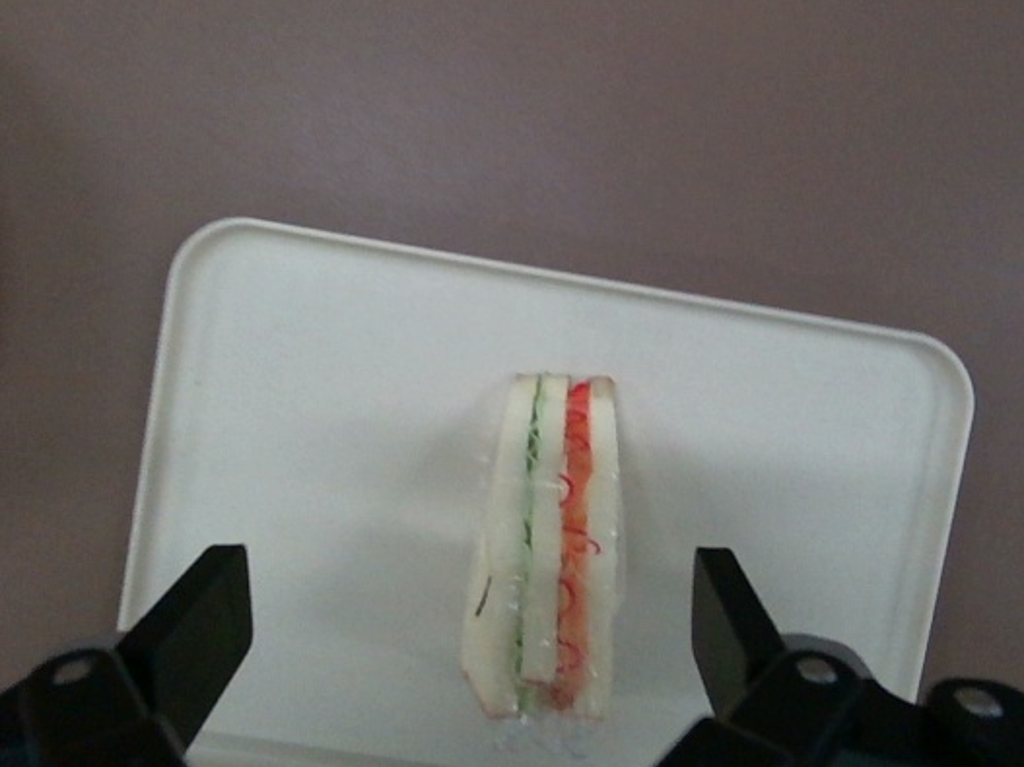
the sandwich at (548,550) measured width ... 5.6 cm
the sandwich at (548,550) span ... 13.4 cm
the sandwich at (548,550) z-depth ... 28.1 cm
